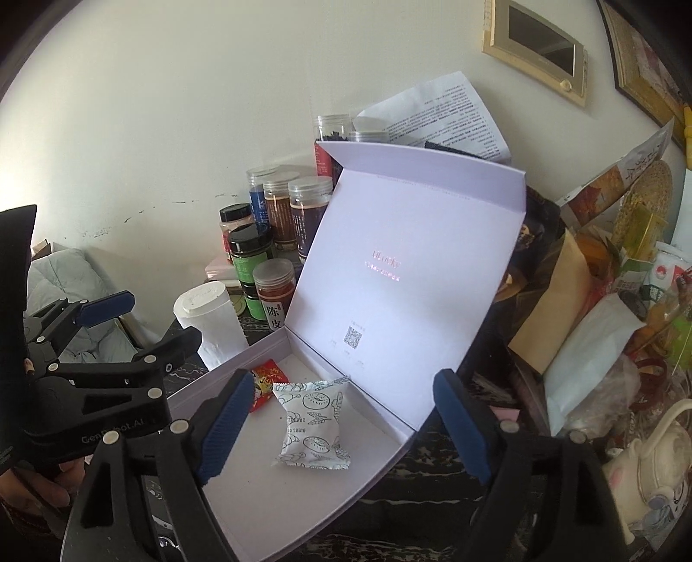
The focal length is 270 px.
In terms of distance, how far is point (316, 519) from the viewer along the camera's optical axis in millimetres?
206

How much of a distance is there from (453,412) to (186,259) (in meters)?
0.647

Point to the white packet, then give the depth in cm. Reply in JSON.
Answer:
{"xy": [312, 424], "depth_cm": 24.9}

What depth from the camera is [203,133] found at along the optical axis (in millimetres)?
383

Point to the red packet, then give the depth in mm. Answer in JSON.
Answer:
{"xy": [265, 381], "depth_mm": 325}

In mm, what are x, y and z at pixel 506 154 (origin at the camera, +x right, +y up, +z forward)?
(251, 222, 308)

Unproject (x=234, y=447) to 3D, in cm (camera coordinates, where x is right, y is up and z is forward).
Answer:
(-13.4, -18.3, 27.2)

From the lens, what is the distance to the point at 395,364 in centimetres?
25.3

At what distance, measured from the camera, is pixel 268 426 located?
30.0cm

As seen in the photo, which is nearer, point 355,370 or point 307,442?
point 307,442

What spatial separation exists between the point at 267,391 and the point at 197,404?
105 millimetres

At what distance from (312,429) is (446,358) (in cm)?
14.9

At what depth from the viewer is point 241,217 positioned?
438 mm

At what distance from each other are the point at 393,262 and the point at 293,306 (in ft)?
0.513

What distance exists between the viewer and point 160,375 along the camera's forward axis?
0.107 metres

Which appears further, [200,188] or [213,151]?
[200,188]

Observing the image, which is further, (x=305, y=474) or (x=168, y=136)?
(x=168, y=136)

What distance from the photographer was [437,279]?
23.2cm

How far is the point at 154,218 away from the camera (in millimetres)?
495

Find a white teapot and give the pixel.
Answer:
[653,458]
